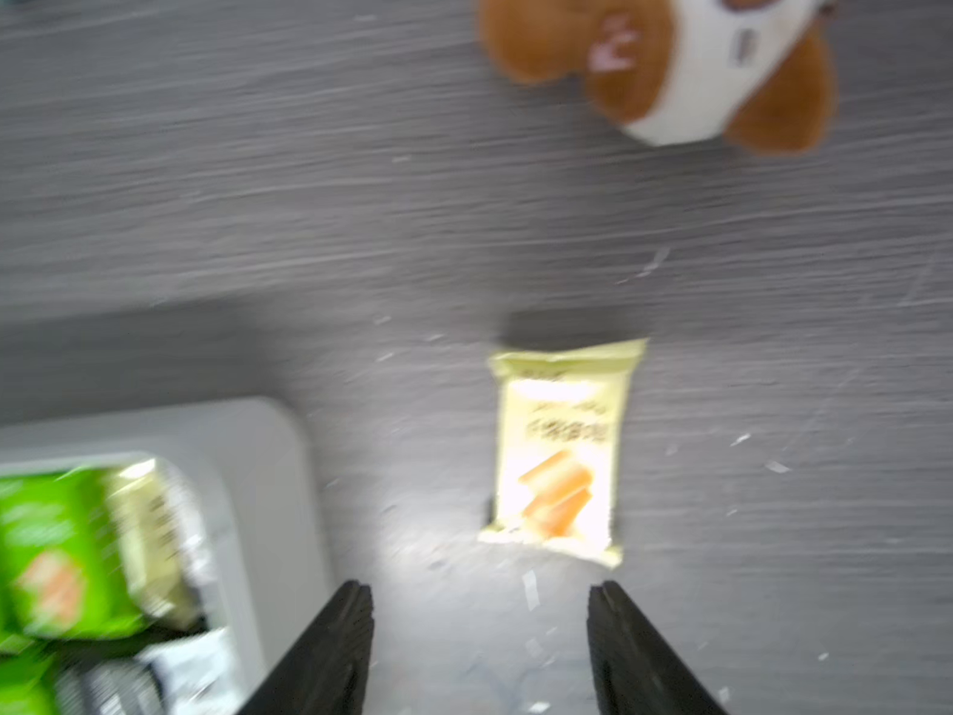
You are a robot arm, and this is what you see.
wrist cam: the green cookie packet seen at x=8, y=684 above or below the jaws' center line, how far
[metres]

Down: 0.107 metres.

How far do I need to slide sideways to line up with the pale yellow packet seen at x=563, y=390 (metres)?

Right: 0.025 metres.

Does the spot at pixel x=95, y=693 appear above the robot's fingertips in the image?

No.

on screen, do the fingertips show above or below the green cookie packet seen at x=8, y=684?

Above.

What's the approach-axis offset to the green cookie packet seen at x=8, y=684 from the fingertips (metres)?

About 0.037 metres.

